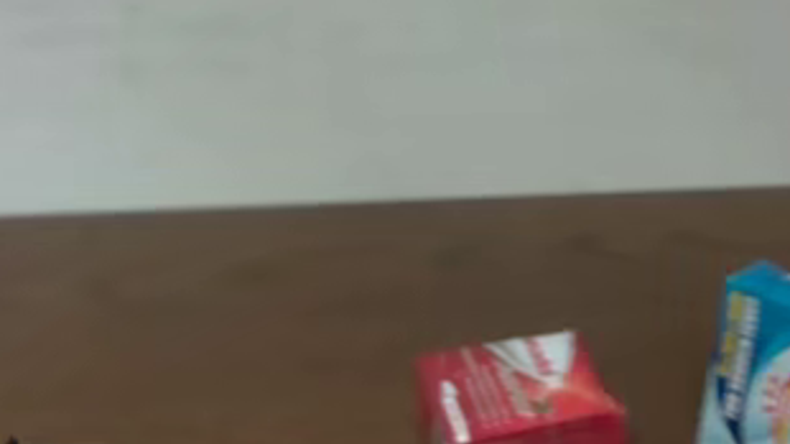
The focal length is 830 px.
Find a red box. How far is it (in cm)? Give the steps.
Pixel: (523, 414)
Opposite edges: (433, 428), (601, 388)
Size in the image = √((601 − 433)² + (428 − 388)²) = 173 px
Physical size ≈ 8.1 cm
Depth = focal length × physical size ÷ size in the image = 830 × 8.1 ÷ 173 = 38.9 cm
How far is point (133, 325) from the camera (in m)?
0.504
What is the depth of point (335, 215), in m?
0.632
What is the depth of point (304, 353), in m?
0.476
